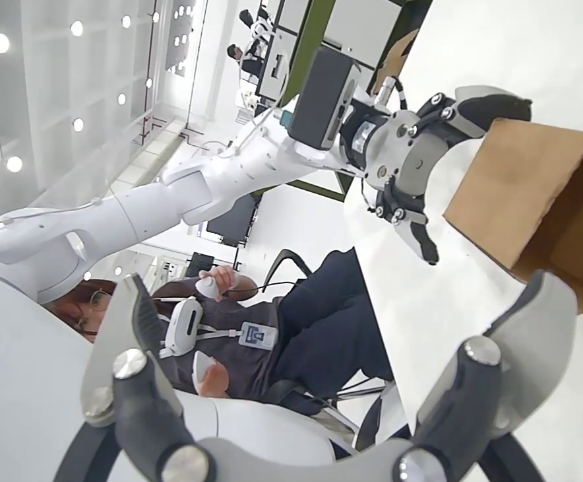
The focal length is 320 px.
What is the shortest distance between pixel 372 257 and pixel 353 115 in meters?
0.276

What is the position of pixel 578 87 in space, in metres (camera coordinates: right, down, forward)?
(0.233, -0.127, 0.225)

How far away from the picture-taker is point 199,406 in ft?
1.363

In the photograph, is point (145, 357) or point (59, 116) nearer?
point (145, 357)

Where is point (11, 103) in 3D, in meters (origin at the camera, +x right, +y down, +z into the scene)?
(-3.861, -1.898, 4.355)

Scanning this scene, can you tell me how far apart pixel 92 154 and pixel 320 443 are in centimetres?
707.1

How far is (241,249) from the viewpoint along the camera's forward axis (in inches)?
231.92

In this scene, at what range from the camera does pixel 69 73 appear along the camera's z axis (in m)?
5.050

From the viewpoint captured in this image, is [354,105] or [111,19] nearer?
[354,105]

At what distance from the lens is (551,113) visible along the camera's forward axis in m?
0.247

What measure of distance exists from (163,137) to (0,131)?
2827 mm

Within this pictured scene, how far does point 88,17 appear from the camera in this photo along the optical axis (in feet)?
16.419

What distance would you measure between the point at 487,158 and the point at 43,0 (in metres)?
6.225

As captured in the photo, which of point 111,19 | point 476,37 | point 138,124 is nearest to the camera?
point 476,37

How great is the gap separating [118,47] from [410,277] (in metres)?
7.303

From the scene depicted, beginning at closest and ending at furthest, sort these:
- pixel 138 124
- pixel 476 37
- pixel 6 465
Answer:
pixel 6 465, pixel 476 37, pixel 138 124

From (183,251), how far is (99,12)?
13.688ft

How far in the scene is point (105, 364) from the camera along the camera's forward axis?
85mm

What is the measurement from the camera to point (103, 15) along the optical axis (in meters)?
5.297

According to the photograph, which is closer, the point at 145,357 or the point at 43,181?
the point at 145,357

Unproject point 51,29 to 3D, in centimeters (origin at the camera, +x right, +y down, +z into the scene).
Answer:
(-344.2, -302.8, 449.0)

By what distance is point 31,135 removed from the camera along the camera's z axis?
4732mm

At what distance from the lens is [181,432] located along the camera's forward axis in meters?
0.068
